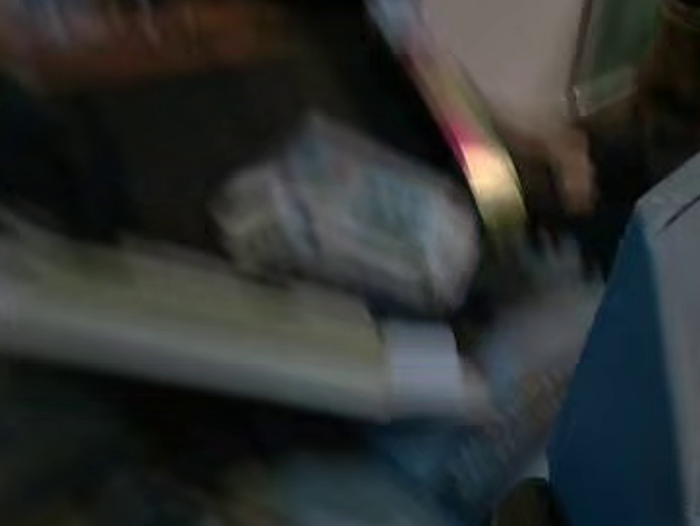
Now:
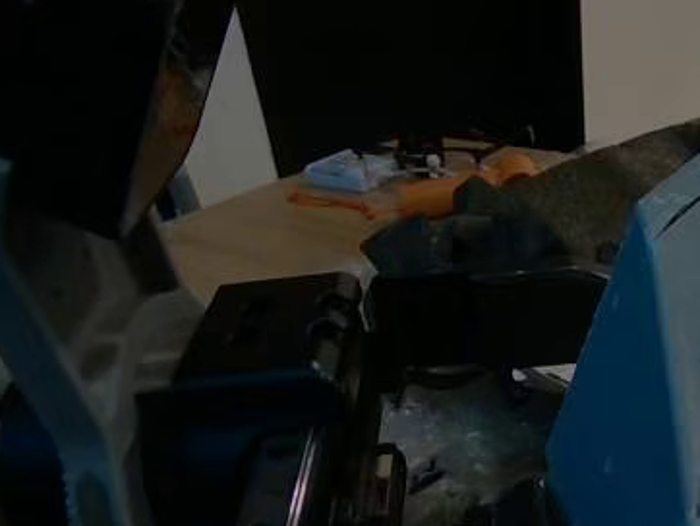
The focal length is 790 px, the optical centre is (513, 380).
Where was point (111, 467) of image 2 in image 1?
out of view
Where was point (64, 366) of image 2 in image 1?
out of view
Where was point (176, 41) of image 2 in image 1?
out of view
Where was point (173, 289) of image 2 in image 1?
out of view
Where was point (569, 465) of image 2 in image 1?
on the gripper
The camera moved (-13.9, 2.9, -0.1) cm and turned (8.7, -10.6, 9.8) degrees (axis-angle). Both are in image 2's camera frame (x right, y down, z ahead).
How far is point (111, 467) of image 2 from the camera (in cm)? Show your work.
In image 1: out of view, so can't triangulate
Depth ≈ 12.6 cm
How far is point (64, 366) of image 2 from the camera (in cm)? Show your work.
In image 1: out of view, so can't triangulate
Depth ≈ 11.7 cm
